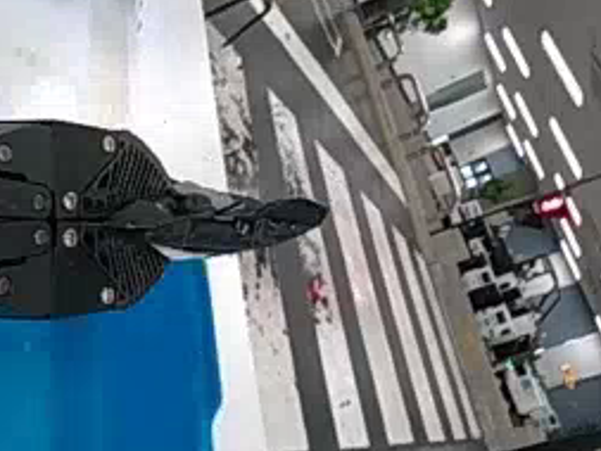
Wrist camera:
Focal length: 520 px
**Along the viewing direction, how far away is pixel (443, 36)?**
About 7.65 metres.

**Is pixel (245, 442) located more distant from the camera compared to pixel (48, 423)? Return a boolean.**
True

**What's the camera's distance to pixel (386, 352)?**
About 3.68 metres.

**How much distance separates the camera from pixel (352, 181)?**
About 4.72 metres.

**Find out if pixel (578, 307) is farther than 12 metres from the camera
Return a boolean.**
False

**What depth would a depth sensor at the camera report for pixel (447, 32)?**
About 7.62 metres.

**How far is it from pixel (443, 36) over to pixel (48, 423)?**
About 8.26 metres.

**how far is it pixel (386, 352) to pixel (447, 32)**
About 5.75 metres.

